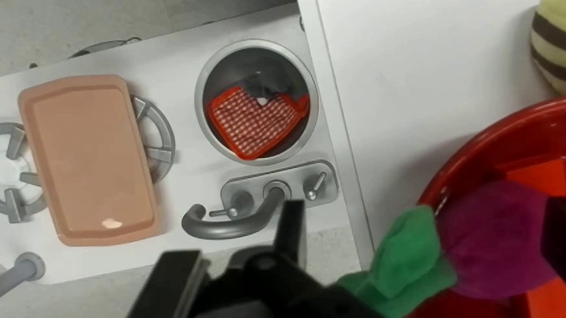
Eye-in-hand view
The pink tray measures 149 mm across.
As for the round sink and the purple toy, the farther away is the round sink.
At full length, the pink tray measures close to 226 mm.
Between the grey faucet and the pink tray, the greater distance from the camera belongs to the pink tray.
